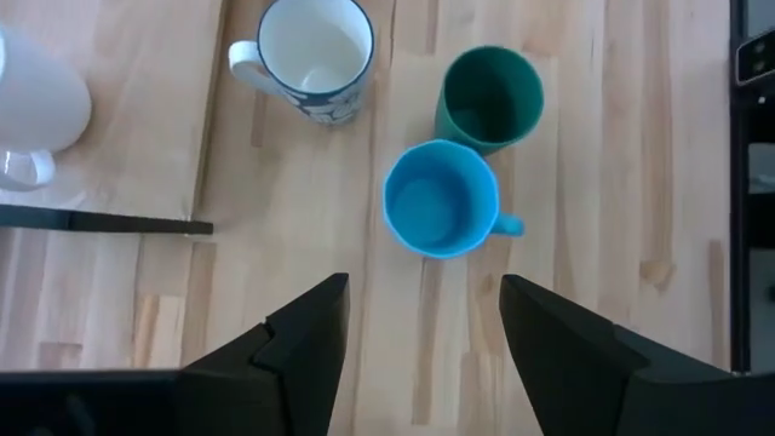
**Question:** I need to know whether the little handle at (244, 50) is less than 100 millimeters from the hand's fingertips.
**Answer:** No.

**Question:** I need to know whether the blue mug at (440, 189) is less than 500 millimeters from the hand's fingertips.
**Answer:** Yes.

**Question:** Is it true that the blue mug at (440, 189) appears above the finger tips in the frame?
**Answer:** Yes.

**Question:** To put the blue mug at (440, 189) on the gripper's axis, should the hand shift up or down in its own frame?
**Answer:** Down.

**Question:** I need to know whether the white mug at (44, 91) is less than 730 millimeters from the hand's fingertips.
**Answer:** Yes.

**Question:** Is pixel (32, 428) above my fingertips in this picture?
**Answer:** No.

